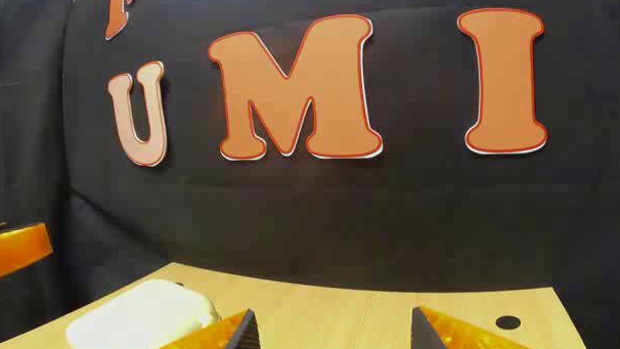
Input: What's the camera depth reading for the wooden table at pixel [385, 323]?
A: 126.0 centimeters
B: 30.3 centimeters
C: 61.7 centimeters
D: 14.8 centimeters
Output: C
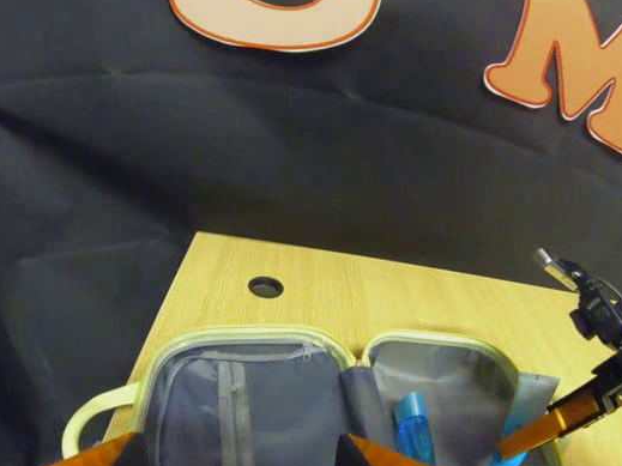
Input: What's the camera depth reading for the spot at [246, 134]?
A: 225.3 centimeters
B: 110.2 centimeters
C: 53.9 centimeters
D: 460.5 centimeters
Output: C
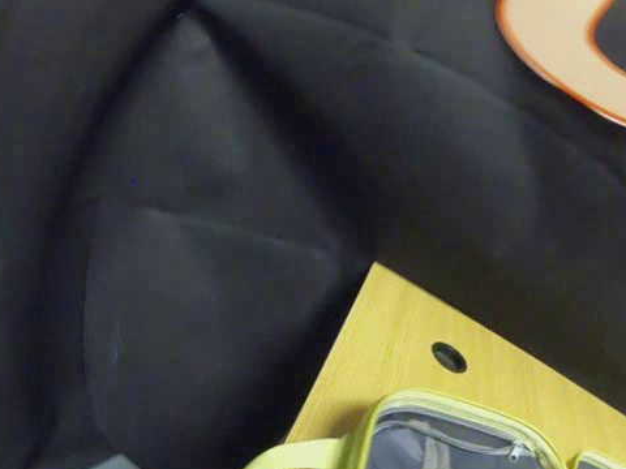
Input: What's the camera depth reading for the spot at [453, 371]?
A: 47.9 centimeters
B: 32.7 centimeters
Output: A
